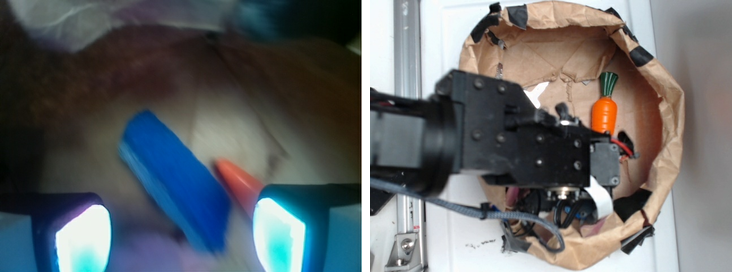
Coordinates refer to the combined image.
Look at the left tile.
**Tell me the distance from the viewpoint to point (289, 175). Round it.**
11 centimetres

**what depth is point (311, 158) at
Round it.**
11 centimetres

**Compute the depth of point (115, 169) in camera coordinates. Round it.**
11 centimetres

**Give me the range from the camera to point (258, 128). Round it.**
12 centimetres

